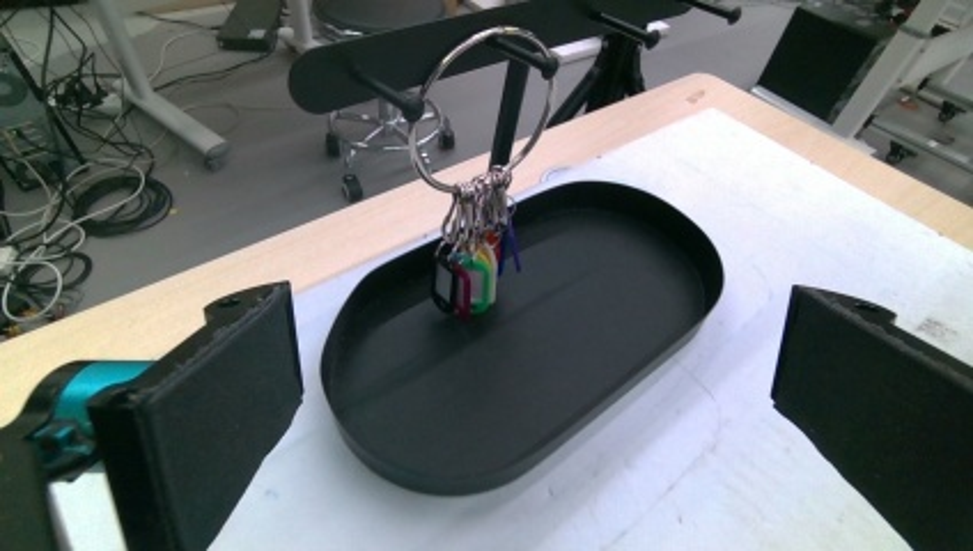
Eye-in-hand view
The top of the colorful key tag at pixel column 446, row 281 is 7 centimeters above the tabletop.
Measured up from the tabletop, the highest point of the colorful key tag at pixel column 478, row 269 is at 7 centimeters.
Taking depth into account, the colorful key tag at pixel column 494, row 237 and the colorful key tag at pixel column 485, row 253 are 1 centimeter apart.
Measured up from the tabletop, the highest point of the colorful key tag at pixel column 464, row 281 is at 6 centimeters.
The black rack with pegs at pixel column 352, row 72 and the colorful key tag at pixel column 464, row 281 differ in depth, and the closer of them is the black rack with pegs.
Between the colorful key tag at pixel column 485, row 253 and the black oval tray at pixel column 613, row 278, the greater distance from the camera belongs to the black oval tray.
